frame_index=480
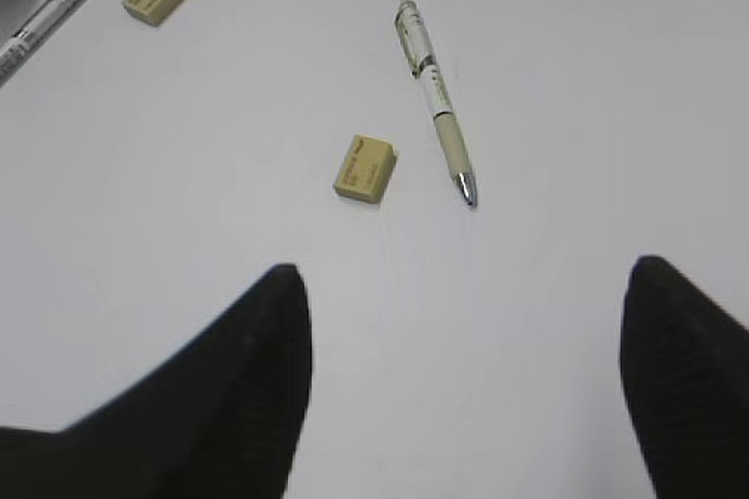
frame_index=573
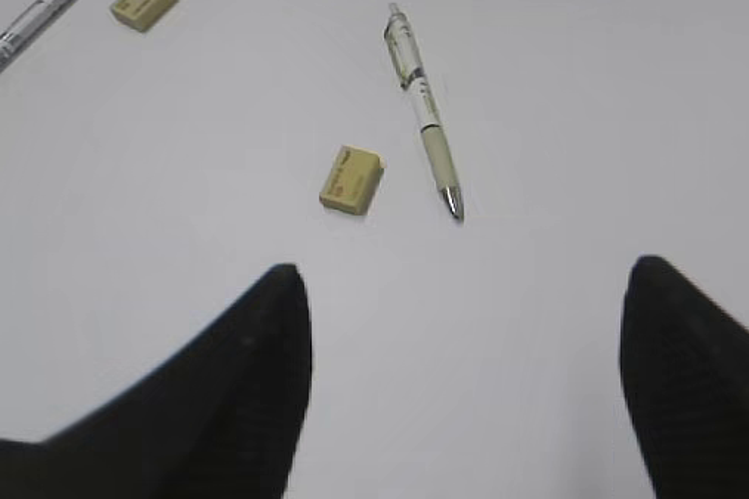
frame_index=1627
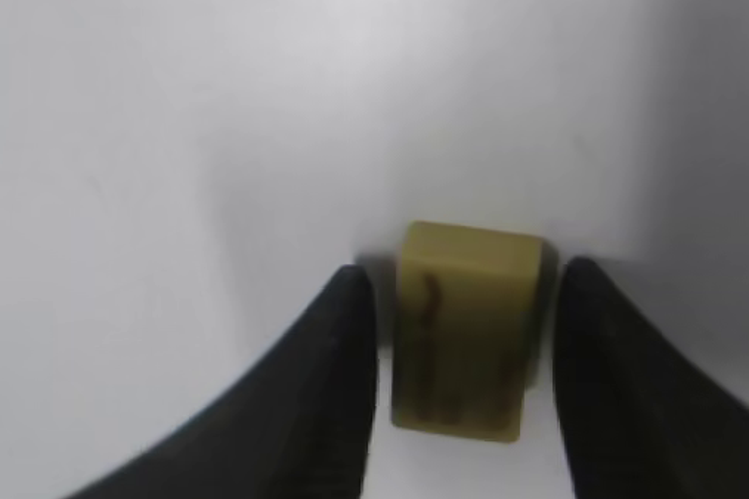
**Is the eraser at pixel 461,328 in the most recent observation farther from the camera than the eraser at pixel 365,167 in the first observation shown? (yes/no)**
no

